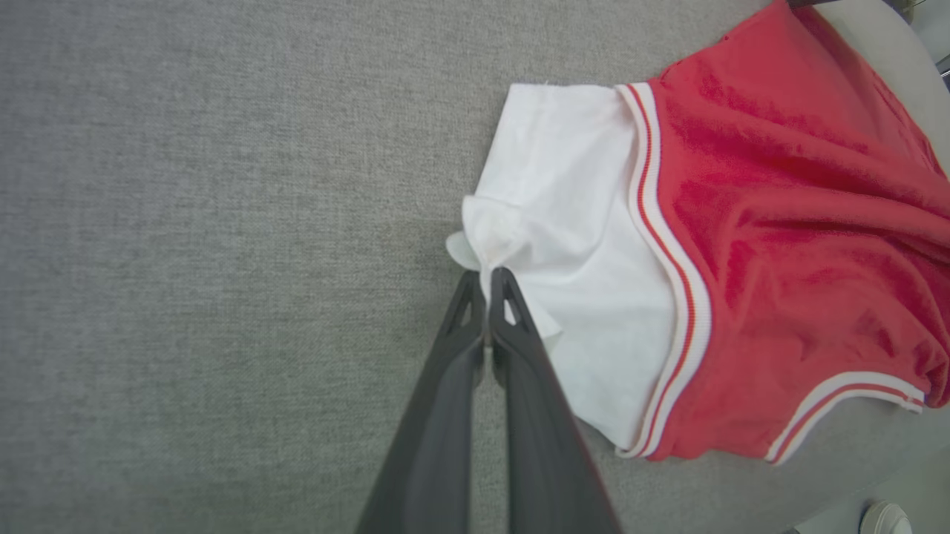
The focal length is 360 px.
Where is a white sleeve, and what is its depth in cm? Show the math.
Pixel: (564, 223)
Endpoints: (518, 83), (596, 429)
Apparent size = √((596 − 518)² + (429 − 83)²) = 355 px
True size ≈ 14.2 cm
Distance = focal length × true size / apparent size = 360 × 14.2 / 355 = 14.4 cm
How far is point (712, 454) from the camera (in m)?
0.16
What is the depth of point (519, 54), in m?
0.15
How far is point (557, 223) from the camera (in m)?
0.14
